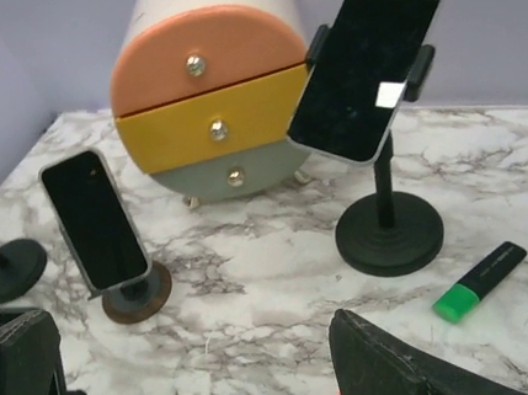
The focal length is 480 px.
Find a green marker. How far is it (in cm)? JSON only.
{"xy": [499, 263], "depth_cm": 45.7}
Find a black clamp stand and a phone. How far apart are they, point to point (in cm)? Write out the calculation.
Black clamp stand: at (390, 233), depth ≈ 51.2 cm
Phone: at (351, 97), depth ≈ 35.5 cm
Difference across the image ≈ 12.7 cm
Depth difference = 51.2 - 35.5 = 15.7 cm
Straight-line distance = sqrt(difference across the image^2 + depth difference^2) = sqrt(12.7^2 + 15.7^2) = 20.2 cm
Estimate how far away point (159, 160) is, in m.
0.569
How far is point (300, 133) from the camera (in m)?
0.364
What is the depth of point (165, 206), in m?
0.691
